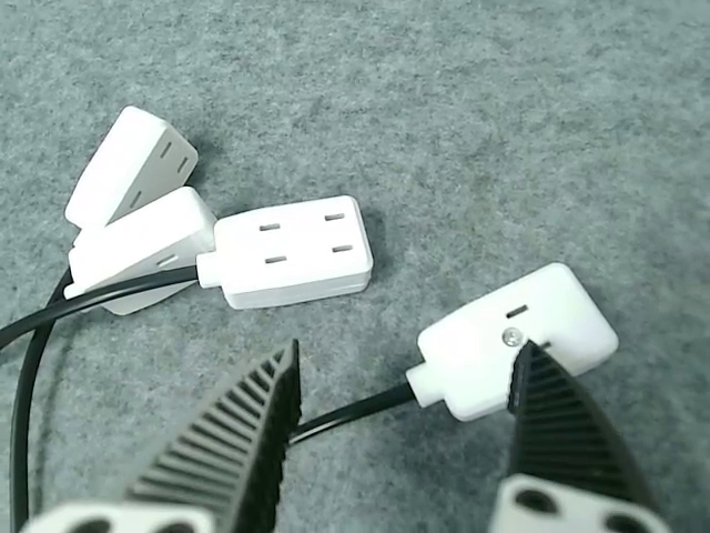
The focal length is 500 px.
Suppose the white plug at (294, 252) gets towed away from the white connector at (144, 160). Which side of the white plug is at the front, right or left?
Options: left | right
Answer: right
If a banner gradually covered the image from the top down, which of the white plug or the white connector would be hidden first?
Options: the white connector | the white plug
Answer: the white connector
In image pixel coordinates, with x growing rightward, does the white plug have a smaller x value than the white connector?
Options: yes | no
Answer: no
